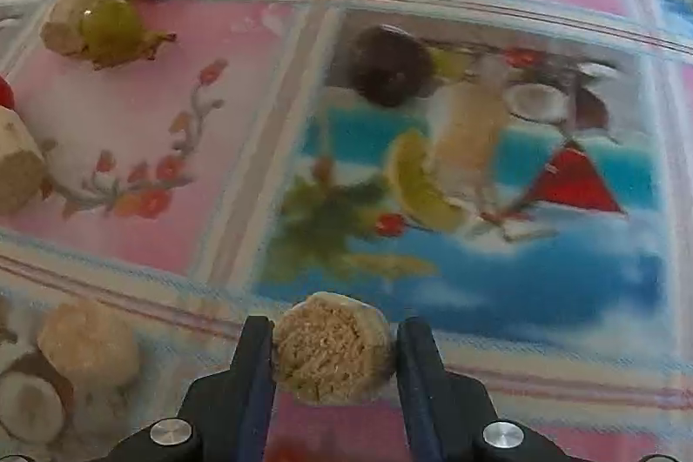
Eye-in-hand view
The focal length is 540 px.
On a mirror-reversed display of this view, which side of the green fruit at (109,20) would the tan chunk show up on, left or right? right
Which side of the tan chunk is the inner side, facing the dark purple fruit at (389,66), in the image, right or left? right
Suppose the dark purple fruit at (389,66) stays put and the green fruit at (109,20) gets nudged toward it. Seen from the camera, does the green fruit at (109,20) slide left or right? right
